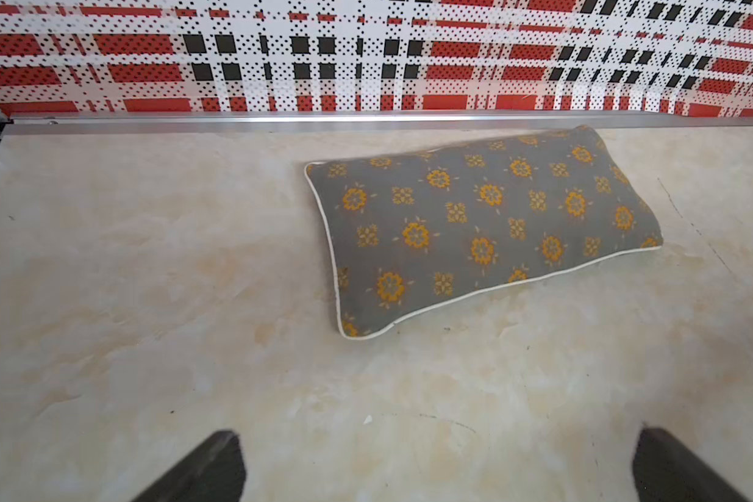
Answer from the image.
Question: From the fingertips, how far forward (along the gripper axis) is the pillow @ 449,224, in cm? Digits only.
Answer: 27.1

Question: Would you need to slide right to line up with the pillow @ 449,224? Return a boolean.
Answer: True

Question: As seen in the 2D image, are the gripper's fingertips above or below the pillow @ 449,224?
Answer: Below

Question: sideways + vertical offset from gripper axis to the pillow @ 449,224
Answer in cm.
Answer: 1.1 to the right; 8.6 down

